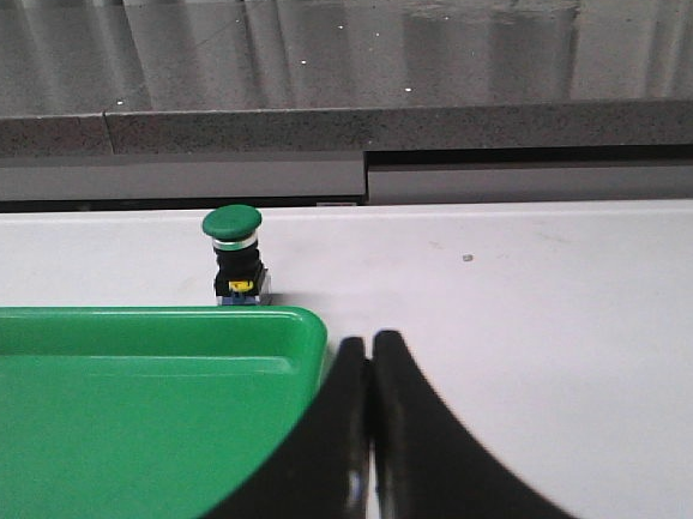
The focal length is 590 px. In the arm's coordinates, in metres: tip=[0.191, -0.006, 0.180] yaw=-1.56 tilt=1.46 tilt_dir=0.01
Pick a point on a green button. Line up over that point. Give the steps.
Green button: pixel (235, 252)
Where the gripper would land: below the image
Offset right in the image ~ -0.092 m
Offset up in the image ~ 0.239 m
Image right, in the arm's axes = (cos(yaw), sin(yaw)) = (cos(-1.56), sin(-1.56)) = (0.011, -1.000)
Image up, in the arm's axes = (-sin(yaw), cos(yaw)) = (1.000, 0.011)
Move = offset right * image right + offset up * image up = -0.092 * (0.011, -1.000) + 0.239 * (1.000, 0.011) = (0.238, 0.095) m
New position = tip + move = (0.191, -0.006) + (0.238, 0.095) = (0.429, 0.089) m
Length of the move = sqrt(0.238**2 + 0.095**2) = 0.256 m
Lined up before moving (within 0.02 m)? 0.256 >= 0.02, so no
